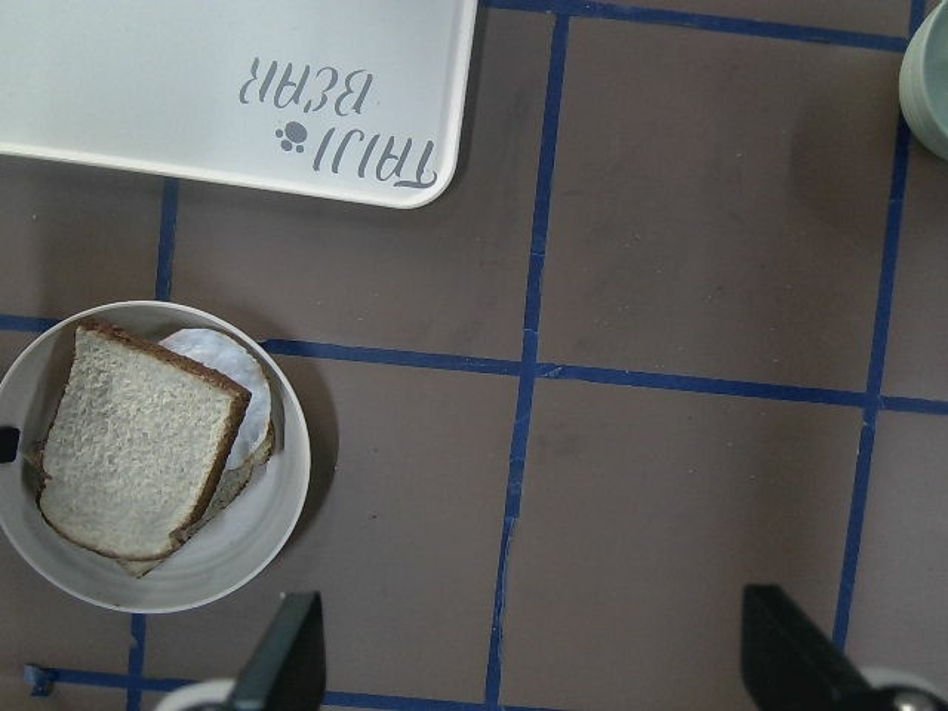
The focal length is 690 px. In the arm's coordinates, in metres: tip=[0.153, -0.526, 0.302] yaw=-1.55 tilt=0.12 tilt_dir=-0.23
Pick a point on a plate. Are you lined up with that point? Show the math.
Plate: at (245, 536)
Spot straight below the gripper: (484, 442)
Gap right in the image ~ -0.160 m
Gap up in the image ~ -0.058 m
Image right, in the arm's axes = (cos(yaw), sin(yaw)) = (cos(-1.55), sin(-1.55)) = (0.021, -1.000)
Image up, in the arm's axes = (-sin(yaw), cos(yaw)) = (1.000, 0.021)
Move = gap right * image right + gap up * image up = -0.160 * (0.021, -1.000) + (-0.058) * (1.000, 0.021) = (-0.061, 0.159) m
Goal = tip + move = (0.153, -0.526) + (-0.061, 0.159) = (0.092, -0.367) m
Distance to move = sqrt((-0.061)**2 + 0.159**2) = 0.170 m
Lined up (within 0.02 m)? 0.170 >= 0.02, so no
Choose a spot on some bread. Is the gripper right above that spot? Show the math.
Bread: at (145, 422)
Spot straight below the gripper: (484, 442)
Gap right in the image ~ -0.207 m
Gap up in the image ~ 0.023 m
Image right, in the arm's axes = (cos(yaw), sin(yaw)) = (cos(-1.55), sin(-1.55)) = (0.021, -1.000)
Image up, in the arm's axes = (-sin(yaw), cos(yaw)) = (1.000, 0.021)
Move = gap right * image right + gap up * image up = -0.207 * (0.021, -1.000) + 0.023 * (1.000, 0.021) = (0.019, 0.207) m
Goal = tip + move = (0.153, -0.526) + (0.019, 0.207) = (0.172, -0.319) m
Distance to move = sqrt(0.019**2 + 0.207**2) = 0.208 m
Lined up (within 0.02 m)? 0.208 >= 0.02, so no
